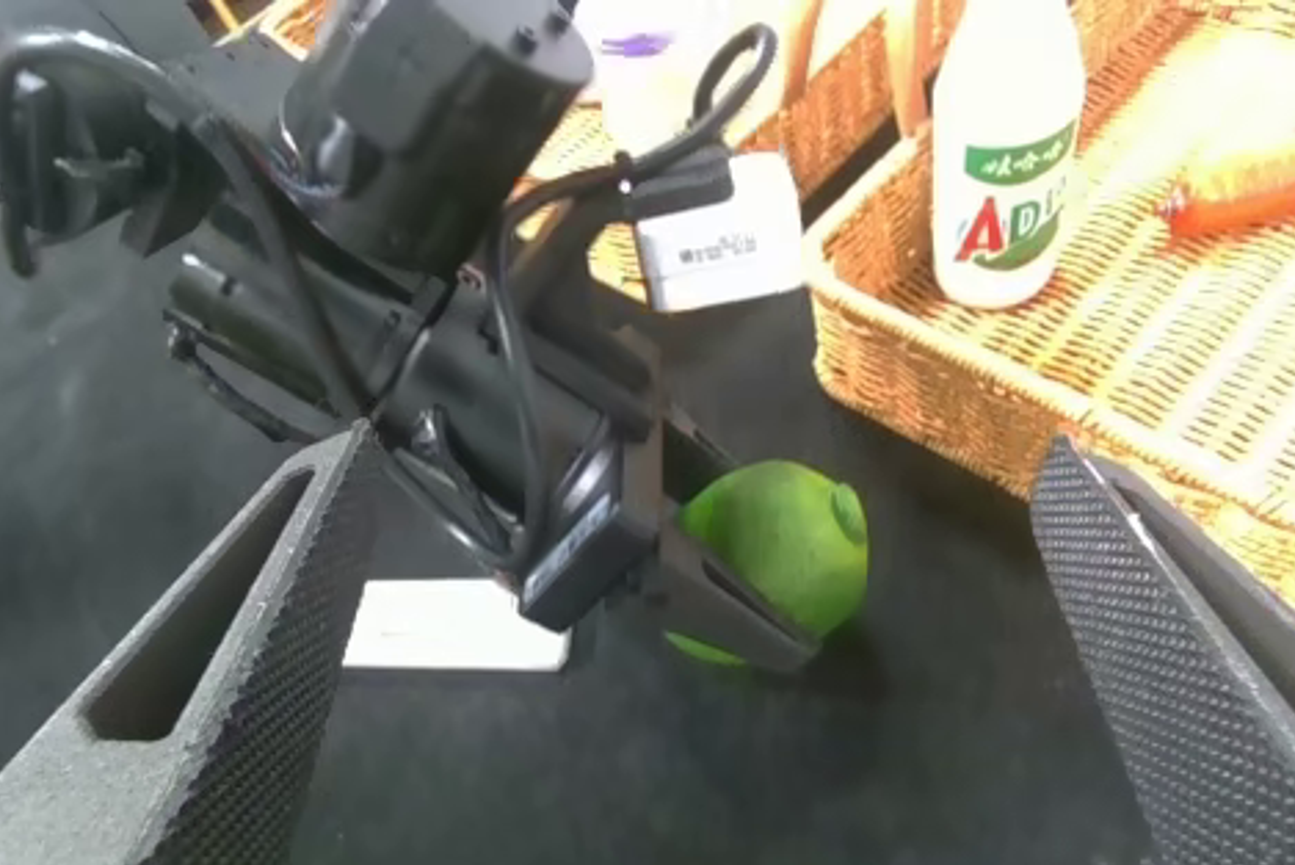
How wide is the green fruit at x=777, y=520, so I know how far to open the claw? ~5.8 cm.
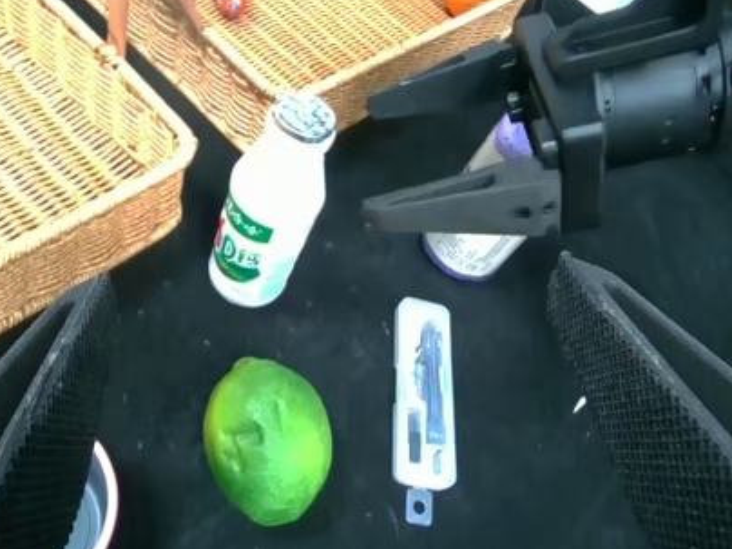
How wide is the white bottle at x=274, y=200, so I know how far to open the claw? ~4.6 cm.
